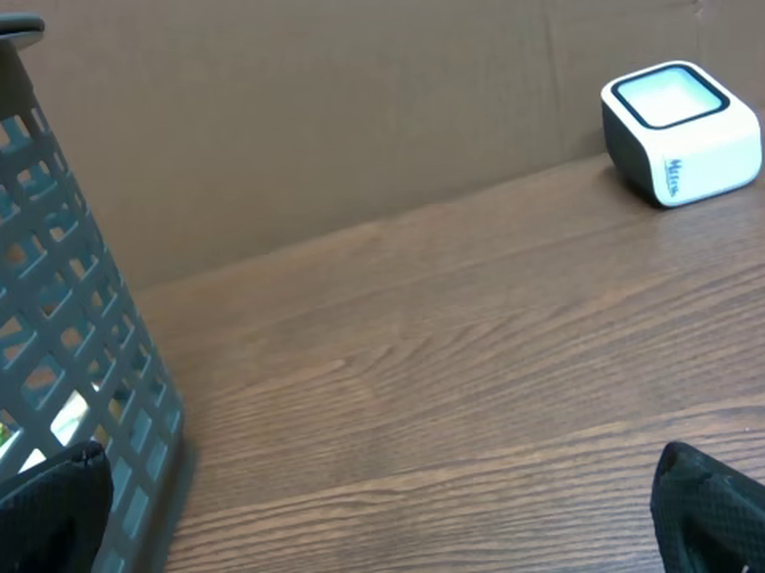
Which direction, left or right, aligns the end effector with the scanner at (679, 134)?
right
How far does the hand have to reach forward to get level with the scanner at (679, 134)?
36.6 centimetres
